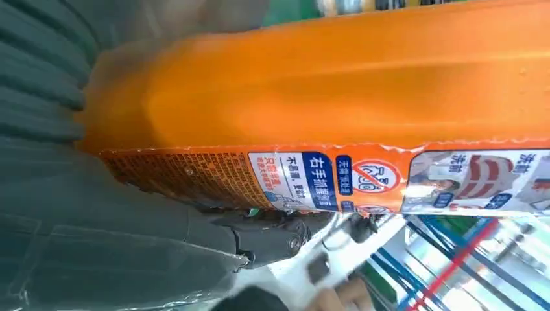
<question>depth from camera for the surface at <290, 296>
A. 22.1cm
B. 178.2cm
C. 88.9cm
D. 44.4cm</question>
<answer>C.</answer>
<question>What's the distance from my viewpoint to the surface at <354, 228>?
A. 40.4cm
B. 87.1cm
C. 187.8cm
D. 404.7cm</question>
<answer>B.</answer>
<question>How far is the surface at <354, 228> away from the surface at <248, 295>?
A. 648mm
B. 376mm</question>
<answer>B.</answer>
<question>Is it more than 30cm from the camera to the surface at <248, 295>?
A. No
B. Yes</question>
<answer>B.</answer>
